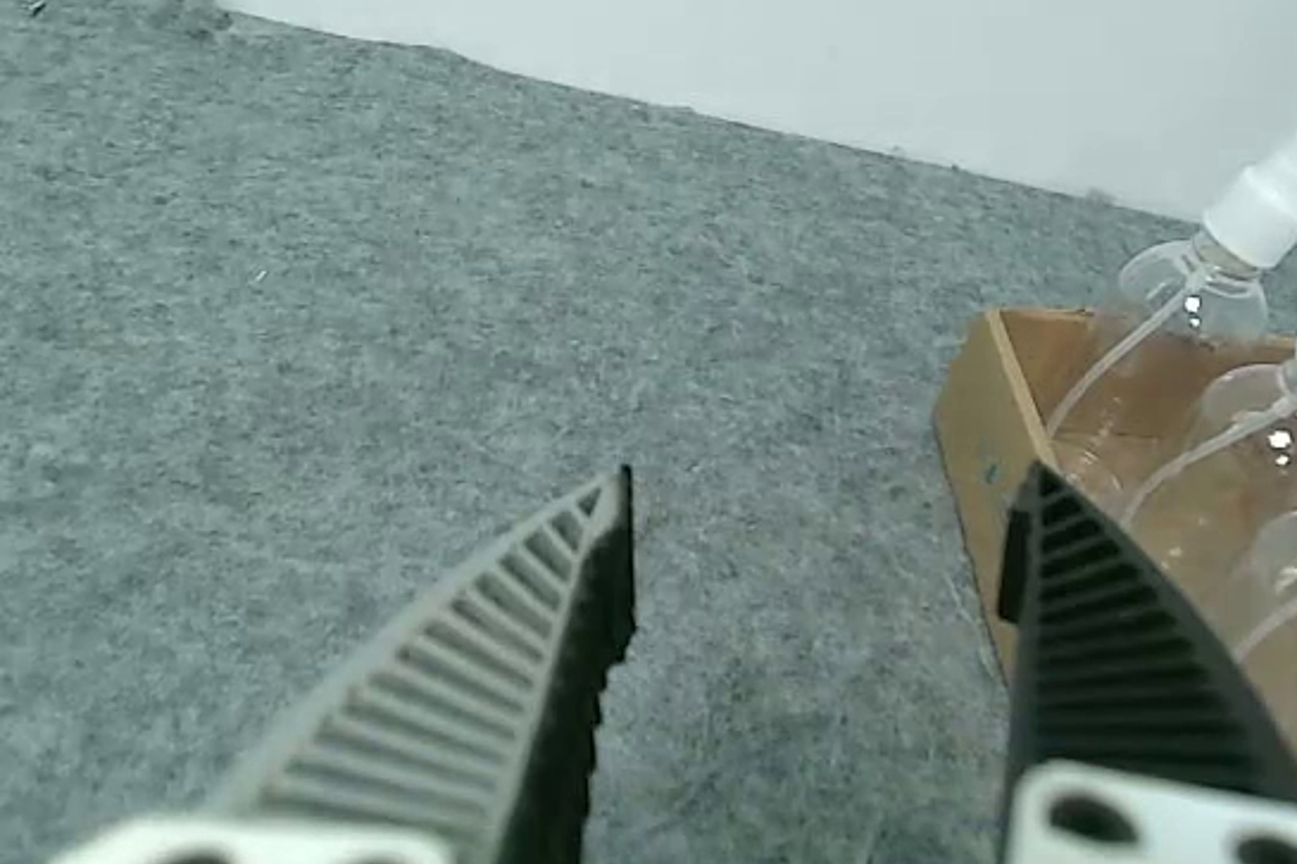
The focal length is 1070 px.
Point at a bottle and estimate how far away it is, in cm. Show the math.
Pixel: (1186, 291)
Edges: (1153, 248), (1258, 338)
Size in the image = √((1258 − 1153)² + (338 − 248)²) = 138 px
Actual size ≈ 4.1 cm
Depth = focal length × actual size / size in the image = 1070 × 4.1 / 138 = 31.8 cm
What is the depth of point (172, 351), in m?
0.328
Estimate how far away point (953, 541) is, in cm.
34.9
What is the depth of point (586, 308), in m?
0.385
